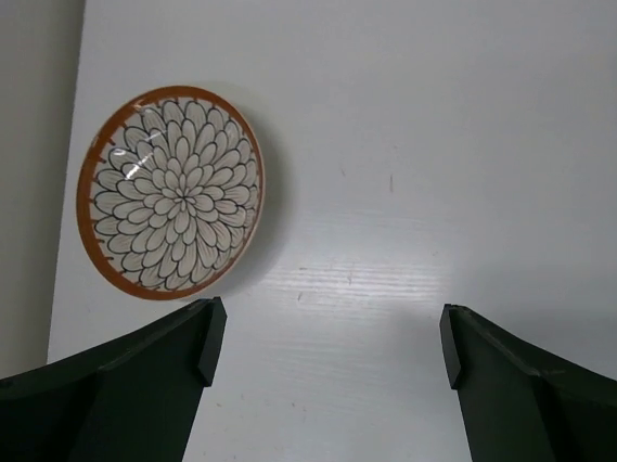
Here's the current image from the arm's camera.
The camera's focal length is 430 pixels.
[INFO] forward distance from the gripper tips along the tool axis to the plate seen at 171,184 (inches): 9.9
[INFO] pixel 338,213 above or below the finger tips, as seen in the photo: above
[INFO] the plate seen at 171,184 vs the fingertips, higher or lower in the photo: higher
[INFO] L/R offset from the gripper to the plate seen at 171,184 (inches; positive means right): -6.8
